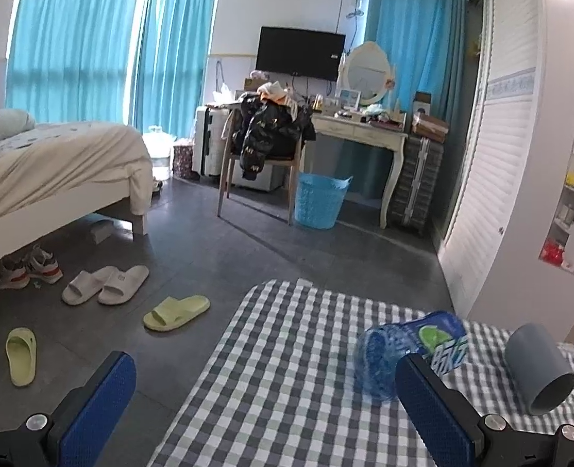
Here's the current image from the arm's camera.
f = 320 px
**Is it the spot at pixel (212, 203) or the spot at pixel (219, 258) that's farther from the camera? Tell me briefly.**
The spot at pixel (212, 203), it's more distant.

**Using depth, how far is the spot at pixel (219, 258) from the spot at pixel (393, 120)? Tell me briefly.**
approx 160 cm

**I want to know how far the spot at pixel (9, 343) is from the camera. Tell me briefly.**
Maybe 68 cm.

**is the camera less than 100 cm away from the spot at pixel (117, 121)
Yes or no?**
no

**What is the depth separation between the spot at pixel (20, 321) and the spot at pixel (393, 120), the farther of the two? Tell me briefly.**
Estimated 132 cm.

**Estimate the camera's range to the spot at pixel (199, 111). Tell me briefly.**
The depth is 248 cm.

